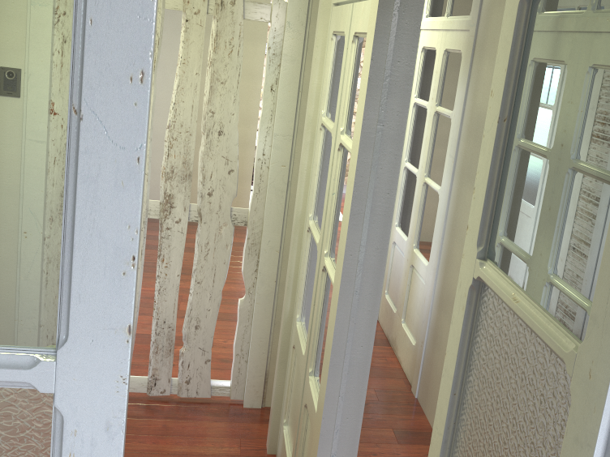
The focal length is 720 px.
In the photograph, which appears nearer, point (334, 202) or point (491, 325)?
point (491, 325)

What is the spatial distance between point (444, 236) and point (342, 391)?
1.98 metres

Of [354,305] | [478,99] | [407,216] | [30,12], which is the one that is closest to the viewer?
[30,12]

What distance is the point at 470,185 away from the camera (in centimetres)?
355

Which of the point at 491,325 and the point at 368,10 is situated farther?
the point at 368,10

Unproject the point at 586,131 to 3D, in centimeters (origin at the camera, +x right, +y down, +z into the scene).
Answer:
(36, -12, 90)

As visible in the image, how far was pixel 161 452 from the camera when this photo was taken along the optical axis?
3.39 m

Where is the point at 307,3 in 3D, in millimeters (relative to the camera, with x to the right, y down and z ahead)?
(13, -1056, 3322)

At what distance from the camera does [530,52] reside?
1089 millimetres

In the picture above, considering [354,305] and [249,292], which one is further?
[249,292]

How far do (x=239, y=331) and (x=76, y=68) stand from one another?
10.6ft

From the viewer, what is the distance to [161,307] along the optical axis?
12.2ft

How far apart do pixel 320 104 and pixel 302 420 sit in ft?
4.13

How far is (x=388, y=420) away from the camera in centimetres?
388

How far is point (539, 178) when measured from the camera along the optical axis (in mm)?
1028

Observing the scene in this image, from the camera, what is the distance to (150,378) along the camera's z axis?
3813 mm

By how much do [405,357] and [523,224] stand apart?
11.5 ft

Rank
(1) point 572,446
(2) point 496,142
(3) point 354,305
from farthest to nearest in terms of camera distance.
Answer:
(3) point 354,305 → (2) point 496,142 → (1) point 572,446

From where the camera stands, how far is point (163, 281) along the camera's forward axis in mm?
3672

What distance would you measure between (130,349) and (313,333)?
1960 millimetres

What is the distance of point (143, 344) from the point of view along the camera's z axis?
4442 mm

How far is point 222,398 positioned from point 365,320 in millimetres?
2108

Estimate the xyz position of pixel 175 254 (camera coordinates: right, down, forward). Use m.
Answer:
(-0.65, 0.13, 3.64)
